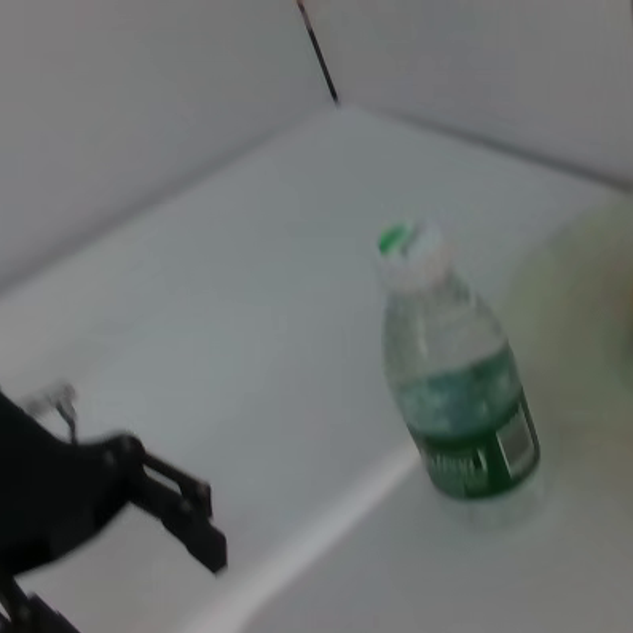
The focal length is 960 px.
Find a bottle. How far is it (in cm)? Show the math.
Position in the image: (450, 362)
Opposite edges: (395, 398), (510, 349)
Size in pixels = √((510 − 395)² + (398 − 349)²) = 125 px
True size ≈ 5.7 cm
Depth = focal length × true size ÷ size in pixels = 960 × 5.7 ÷ 125 = 43.8 cm
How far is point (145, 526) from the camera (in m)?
0.580
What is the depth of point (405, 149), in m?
0.845
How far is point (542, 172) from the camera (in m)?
0.750
